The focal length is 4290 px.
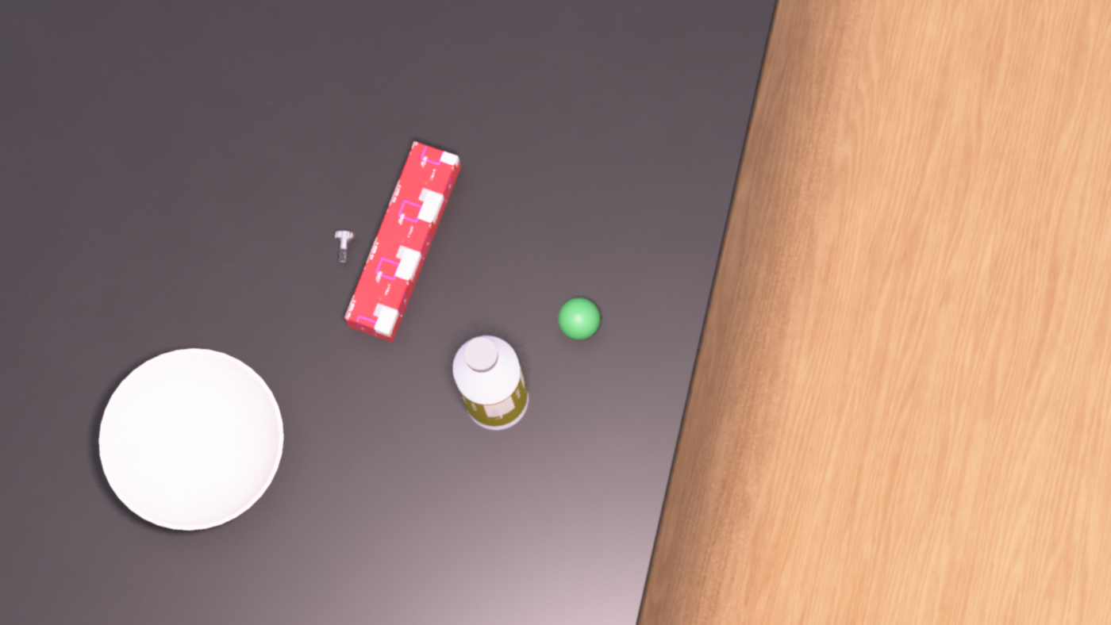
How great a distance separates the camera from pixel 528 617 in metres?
4.018

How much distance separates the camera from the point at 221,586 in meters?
4.044

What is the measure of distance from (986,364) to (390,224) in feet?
3.234

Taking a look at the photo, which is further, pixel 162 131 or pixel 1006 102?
pixel 1006 102

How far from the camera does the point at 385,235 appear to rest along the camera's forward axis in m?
4.077

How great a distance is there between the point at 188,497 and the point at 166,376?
0.117 metres

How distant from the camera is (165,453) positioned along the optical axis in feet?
13.366

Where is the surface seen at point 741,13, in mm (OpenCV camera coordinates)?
(180, -290, 4146)

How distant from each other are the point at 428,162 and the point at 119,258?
0.314m

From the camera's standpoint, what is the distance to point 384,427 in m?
4.070

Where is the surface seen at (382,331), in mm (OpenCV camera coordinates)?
(-163, 18, 4056)

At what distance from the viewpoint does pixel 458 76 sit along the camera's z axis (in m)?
4.149

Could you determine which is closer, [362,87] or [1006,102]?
[362,87]

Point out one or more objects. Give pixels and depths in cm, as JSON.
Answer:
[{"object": "bolt", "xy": [344, 243], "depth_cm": 410.2}, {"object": "ball", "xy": [578, 318], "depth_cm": 404.3}]

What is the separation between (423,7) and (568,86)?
16.4cm

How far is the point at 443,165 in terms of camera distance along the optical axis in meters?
4.090

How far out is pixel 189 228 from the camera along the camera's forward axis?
413.0 centimetres
